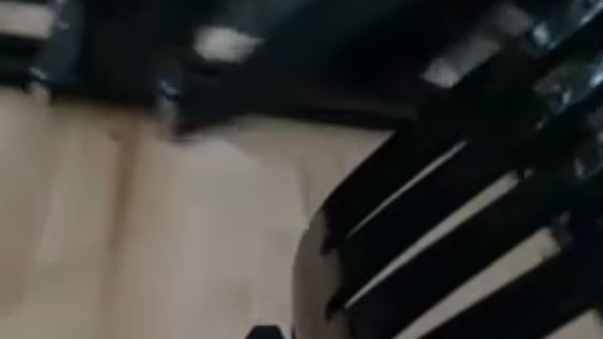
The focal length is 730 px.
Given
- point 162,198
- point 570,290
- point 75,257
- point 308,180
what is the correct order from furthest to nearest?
point 308,180 > point 162,198 > point 75,257 > point 570,290

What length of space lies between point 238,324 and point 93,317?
87 millimetres

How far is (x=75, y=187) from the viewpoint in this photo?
1.695 feet

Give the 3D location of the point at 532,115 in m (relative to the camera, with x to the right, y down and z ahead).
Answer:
(0.027, -0.006, 0.089)

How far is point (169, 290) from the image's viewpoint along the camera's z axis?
44.4 centimetres

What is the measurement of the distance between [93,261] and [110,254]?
14 mm

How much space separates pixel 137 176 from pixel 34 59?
177 millimetres

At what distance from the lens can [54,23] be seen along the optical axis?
2.277 ft

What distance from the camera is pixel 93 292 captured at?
1.407 ft

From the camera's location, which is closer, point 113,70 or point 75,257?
point 75,257

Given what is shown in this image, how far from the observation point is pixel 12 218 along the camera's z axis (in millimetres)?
471

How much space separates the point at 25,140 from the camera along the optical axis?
0.555m

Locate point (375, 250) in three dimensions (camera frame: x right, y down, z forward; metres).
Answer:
(0.009, 0.010, 0.092)

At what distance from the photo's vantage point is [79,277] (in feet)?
1.437

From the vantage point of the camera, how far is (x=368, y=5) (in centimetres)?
16.7

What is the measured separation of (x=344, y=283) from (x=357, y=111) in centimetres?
57.0

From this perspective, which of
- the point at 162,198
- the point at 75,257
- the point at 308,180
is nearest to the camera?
the point at 75,257

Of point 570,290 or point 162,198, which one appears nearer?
point 570,290

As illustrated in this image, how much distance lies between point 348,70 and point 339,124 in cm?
49.7

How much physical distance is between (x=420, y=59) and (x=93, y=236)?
0.339 meters

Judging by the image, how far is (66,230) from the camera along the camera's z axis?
473 millimetres

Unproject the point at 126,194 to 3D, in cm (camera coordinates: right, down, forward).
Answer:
(-12.8, 1.8, 52.1)
